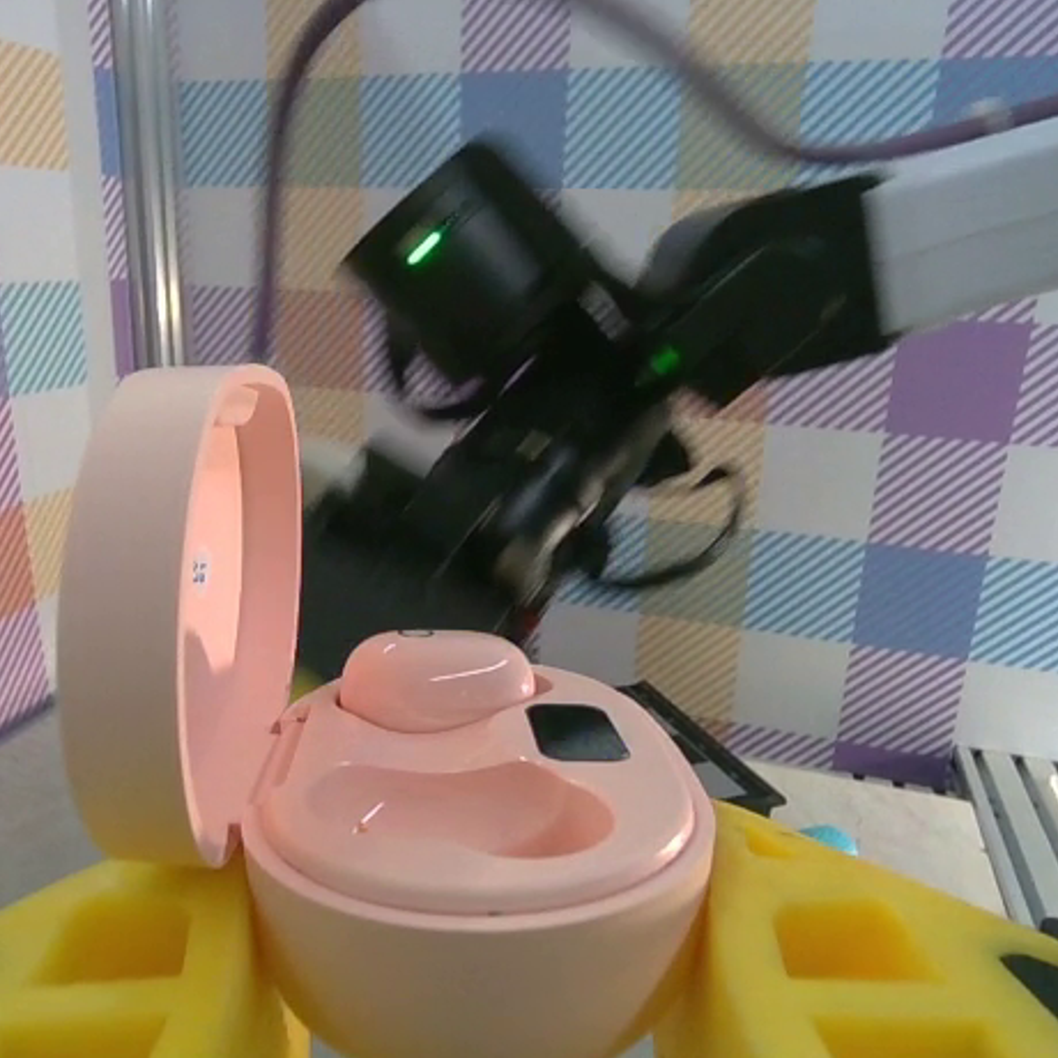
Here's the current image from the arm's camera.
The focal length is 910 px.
1. If a tool must reach the lid from the side facing the pink earbud at (412, 681), is that left or right, from the camera's view?
right
2. Turning the photo upside down by spinning it 180 degrees, on which side would the lid appear, left or right?
right
